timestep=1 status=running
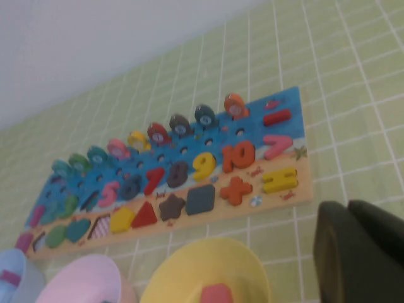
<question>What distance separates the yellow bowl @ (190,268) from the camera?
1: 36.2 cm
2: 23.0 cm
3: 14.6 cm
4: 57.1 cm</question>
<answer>1</answer>
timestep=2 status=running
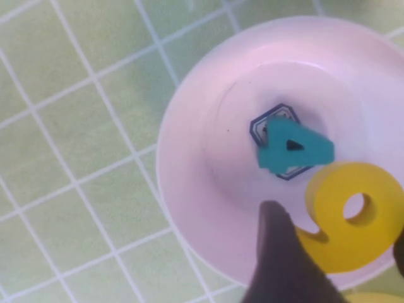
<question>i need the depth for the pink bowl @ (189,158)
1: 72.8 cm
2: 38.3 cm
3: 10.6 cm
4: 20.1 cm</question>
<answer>4</answer>
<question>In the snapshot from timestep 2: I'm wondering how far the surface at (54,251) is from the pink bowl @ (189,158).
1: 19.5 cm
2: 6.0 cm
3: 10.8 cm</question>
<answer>3</answer>
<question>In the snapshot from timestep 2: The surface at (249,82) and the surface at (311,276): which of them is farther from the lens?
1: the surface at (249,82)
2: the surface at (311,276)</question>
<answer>1</answer>
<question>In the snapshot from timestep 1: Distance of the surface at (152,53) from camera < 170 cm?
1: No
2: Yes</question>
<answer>2</answer>
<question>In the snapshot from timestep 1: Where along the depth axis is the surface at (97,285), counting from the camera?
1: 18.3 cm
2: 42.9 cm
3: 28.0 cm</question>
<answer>2</answer>
